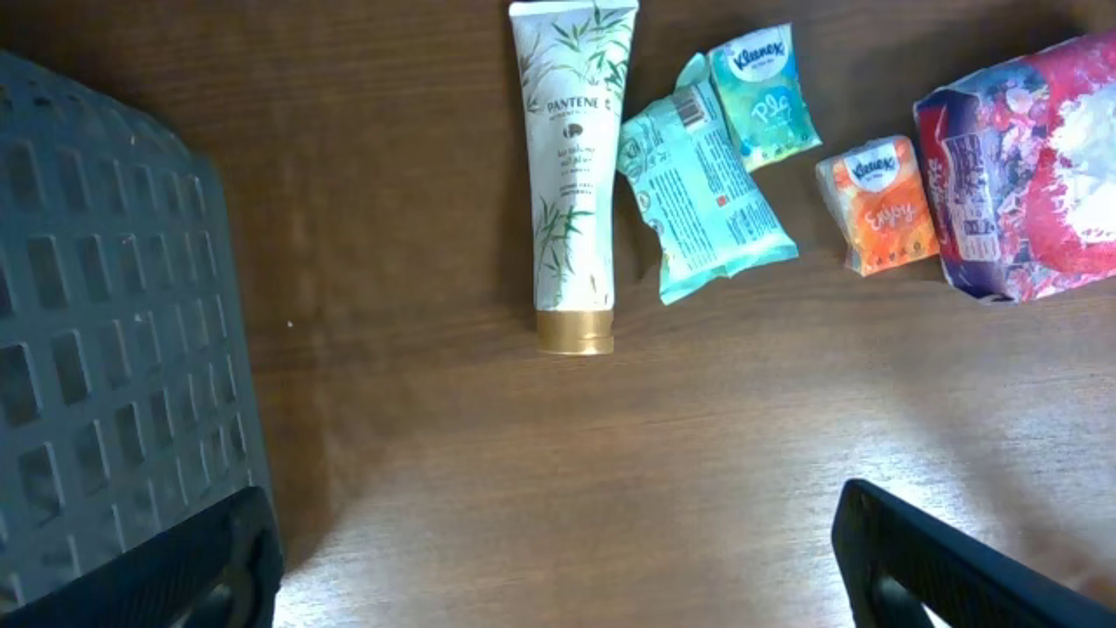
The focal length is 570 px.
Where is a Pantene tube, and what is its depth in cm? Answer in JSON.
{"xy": [571, 34], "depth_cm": 32.9}
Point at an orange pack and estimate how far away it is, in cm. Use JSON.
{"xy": [869, 177], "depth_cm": 33.7}
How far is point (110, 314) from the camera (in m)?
0.237
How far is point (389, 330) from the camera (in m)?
0.378
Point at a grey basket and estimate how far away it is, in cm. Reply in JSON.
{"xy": [129, 419], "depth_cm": 24.3}
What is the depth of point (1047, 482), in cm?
39.8
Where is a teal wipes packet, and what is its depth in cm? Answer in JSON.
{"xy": [707, 211], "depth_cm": 32.8}
